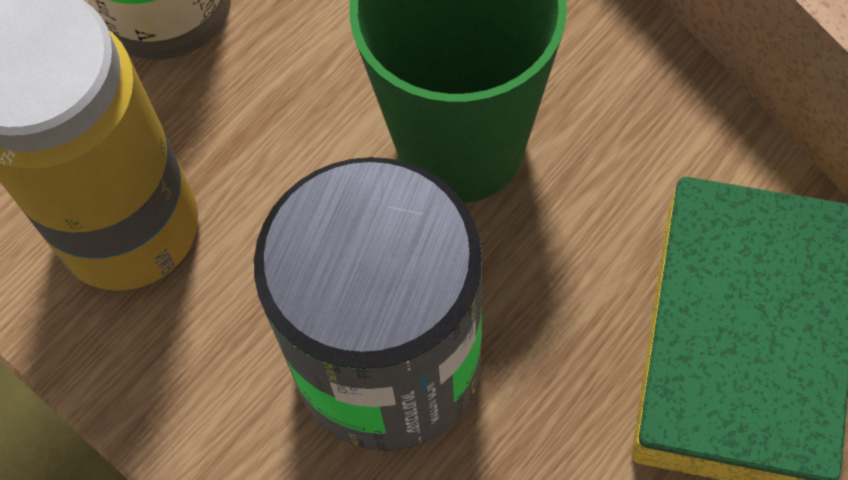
Estimate the camera's range to the surface at (697, 196). Measure in centimetres. Round it.
49 centimeters.

In the actual world, the surface at (697, 196) is how far from the cup at (460, 62)? Measure in centimetres. Round it.
11 centimeters.

In this picture, how far from the camera is the cup at (460, 62)? Measure in centimetres. Round it.
53 centimeters.

is the camera less than 82 centimeters away from the can at (375, 299)
(yes/no)
Yes.

Is the surface at (687, 295) out past 20 centimeters from the camera? (yes/no)
Yes.

Which is closer to the camera if you compare the surface at (161, 108) and the surface at (492, 107)?
The surface at (492, 107).

Could you figure out which of the surface at (814, 100) and the surface at (285, 214) is farther away?
The surface at (814, 100).

